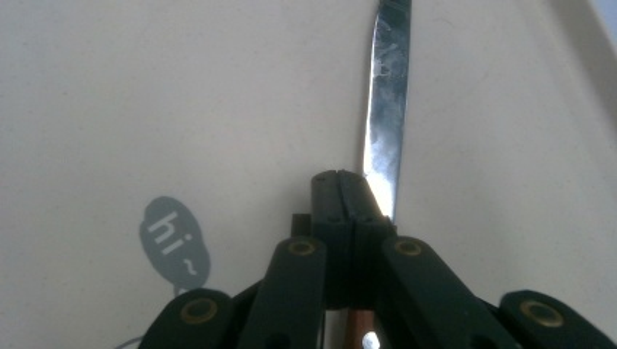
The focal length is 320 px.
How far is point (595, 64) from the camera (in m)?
0.128
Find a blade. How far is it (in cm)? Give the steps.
Pixel: (387, 115)
Endpoints: (368, 107), (404, 110)
Apparent span = sqrt((404 - 368)^2 + (110 - 107)^2) = 36 px
Real span: about 1.4 cm
Depth = focal length * real span / apparent span = 320 * 1.4 / 36 = 12.4 cm
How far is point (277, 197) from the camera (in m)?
0.109
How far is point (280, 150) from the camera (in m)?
0.110
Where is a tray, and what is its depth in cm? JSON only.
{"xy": [146, 102], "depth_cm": 10.5}
